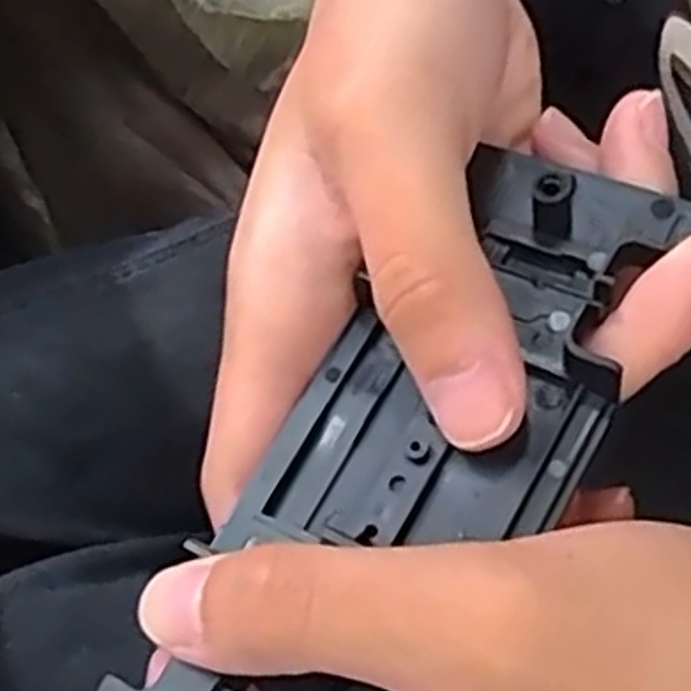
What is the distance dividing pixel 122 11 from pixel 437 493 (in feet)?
1.883

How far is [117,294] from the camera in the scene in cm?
38.4

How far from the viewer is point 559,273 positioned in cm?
17.4

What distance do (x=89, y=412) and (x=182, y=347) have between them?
4.7 centimetres

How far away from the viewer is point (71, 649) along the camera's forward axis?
0.293m

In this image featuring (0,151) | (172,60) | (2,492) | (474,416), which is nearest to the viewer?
(474,416)

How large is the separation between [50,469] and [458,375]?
0.231 m

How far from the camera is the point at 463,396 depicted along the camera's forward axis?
0.509ft

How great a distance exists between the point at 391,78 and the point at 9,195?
2.434ft

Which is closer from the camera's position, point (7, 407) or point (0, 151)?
point (7, 407)

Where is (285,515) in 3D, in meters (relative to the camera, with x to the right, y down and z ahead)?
(-0.010, 0.028, 0.162)

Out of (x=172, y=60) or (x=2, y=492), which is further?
(x=172, y=60)

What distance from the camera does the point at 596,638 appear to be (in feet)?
0.408

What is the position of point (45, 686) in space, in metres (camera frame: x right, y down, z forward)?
(-0.087, 0.099, 0.282)

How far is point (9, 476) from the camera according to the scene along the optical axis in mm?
337

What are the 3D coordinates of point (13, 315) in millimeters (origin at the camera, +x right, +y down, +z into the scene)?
(-122, -11, 363)

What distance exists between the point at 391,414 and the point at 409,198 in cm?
3.7

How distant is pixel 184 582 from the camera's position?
0.472 feet

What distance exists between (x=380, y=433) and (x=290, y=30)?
1.440 ft

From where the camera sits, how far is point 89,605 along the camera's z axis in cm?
31.7

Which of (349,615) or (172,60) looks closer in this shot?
(349,615)

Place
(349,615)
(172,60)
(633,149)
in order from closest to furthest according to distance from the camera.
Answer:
1. (349,615)
2. (633,149)
3. (172,60)

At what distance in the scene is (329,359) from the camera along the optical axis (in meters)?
0.175
